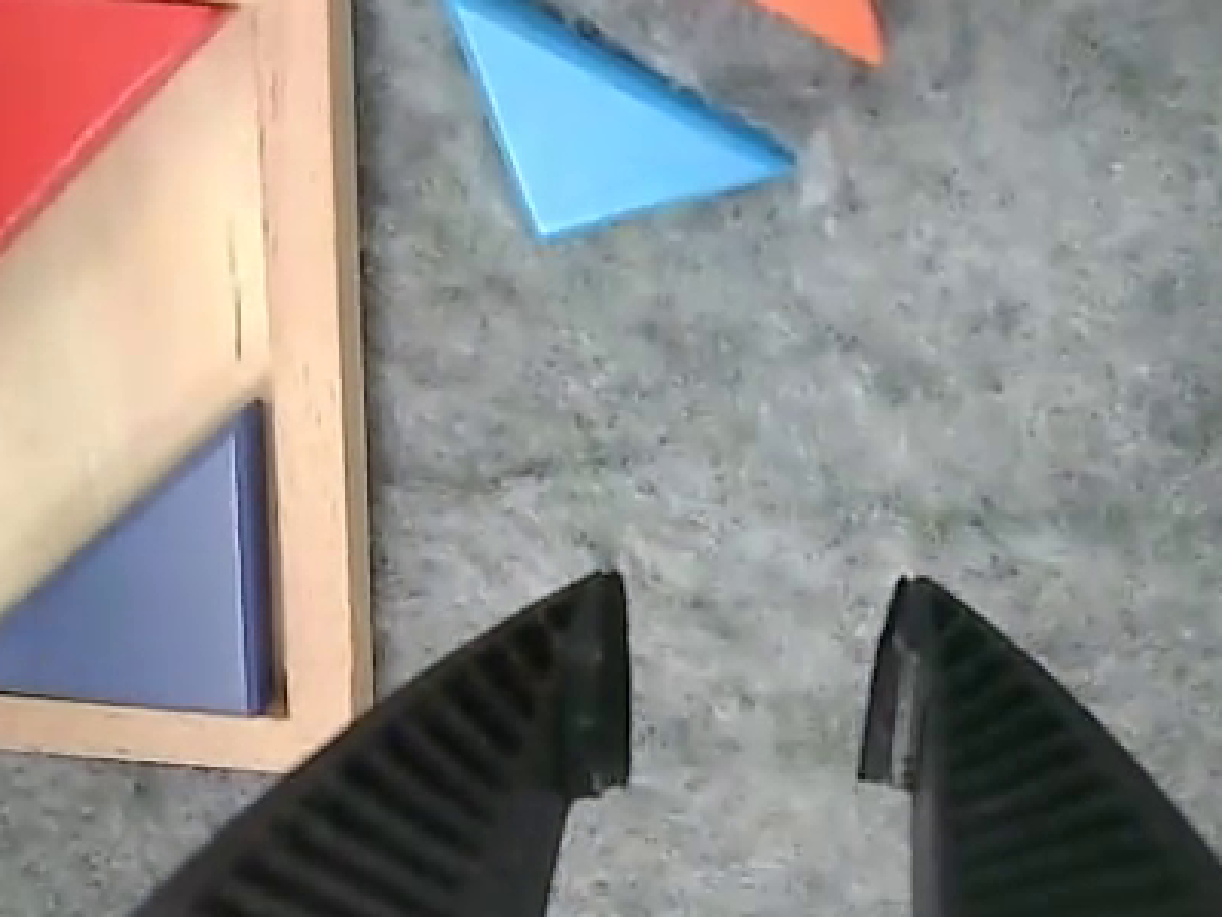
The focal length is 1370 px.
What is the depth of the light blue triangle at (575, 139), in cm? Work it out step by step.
True span ≈ 2.4 cm
Edges: (528, 220), (626, 54)
Apparent span = √((626 − 528)² + (220 − 54)²) = 193 px
Depth = focal length × true span / apparent span = 1370 × 2.4 / 193 = 17.0 cm
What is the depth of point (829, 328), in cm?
18.4
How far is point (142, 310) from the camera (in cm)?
18.6
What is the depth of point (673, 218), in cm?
18.0
